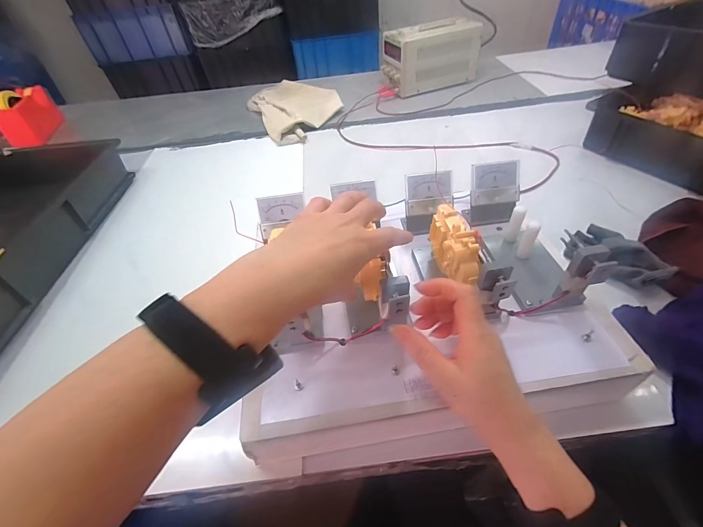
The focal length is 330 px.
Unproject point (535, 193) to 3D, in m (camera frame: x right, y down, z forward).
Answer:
(0.378, -0.144, 0.681)

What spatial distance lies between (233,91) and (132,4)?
1003 millimetres

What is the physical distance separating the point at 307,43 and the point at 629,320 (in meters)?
2.016

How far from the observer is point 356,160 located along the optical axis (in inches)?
30.53

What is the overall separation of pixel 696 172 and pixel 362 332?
659 millimetres

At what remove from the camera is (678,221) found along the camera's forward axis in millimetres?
522

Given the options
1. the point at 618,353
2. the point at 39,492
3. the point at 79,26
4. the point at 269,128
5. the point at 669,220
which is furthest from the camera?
the point at 79,26

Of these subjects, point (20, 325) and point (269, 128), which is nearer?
point (20, 325)

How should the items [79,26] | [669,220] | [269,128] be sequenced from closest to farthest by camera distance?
[669,220]
[269,128]
[79,26]

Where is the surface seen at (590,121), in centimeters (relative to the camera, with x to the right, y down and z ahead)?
(50.6, -30.0, 70.2)

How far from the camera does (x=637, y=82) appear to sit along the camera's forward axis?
2.322 feet

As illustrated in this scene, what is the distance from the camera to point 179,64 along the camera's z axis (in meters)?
1.768

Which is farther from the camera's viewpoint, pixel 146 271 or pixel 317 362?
pixel 146 271

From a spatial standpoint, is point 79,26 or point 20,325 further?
point 79,26

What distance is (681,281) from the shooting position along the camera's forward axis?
452 mm

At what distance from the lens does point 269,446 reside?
315 millimetres

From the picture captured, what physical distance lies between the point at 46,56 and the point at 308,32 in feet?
4.875

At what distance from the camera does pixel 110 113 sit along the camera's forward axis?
39.07 inches

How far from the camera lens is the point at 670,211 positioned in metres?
0.533

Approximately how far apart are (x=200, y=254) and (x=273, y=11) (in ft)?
5.496

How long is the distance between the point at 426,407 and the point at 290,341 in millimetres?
151

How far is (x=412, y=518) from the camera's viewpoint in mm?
450

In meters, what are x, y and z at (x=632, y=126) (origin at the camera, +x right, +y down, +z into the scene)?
(0.529, -0.259, 0.624)
